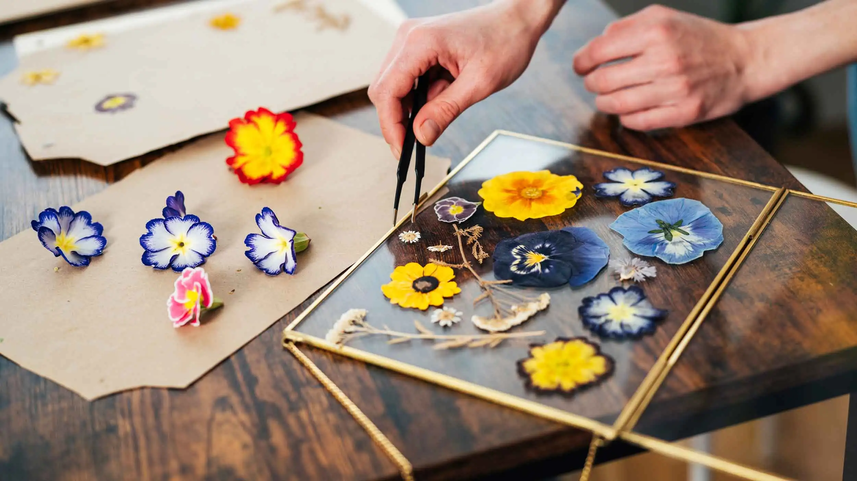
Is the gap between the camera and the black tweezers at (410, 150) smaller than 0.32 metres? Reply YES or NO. NO
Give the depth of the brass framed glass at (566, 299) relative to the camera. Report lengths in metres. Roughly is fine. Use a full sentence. The brass framed glass at (566, 299) sits 0.53 metres from the camera.
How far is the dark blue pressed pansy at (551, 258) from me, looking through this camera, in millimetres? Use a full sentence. The camera sees the dark blue pressed pansy at (551, 258) at a depth of 549 millimetres.
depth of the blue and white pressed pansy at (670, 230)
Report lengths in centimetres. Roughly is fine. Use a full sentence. Looking through the camera, the blue and white pressed pansy at (670, 230) is about 56 centimetres away.
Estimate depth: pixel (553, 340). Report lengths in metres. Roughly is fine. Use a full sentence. Seen from the camera, pixel (553, 340) lies at a depth of 0.50 metres.
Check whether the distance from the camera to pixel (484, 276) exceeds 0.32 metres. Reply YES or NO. YES
